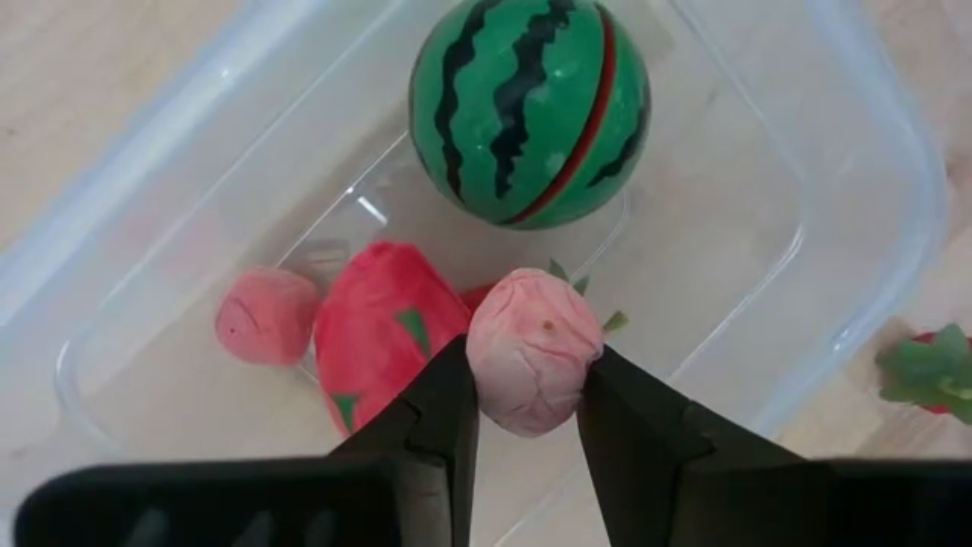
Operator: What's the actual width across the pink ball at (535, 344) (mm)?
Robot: 22mm
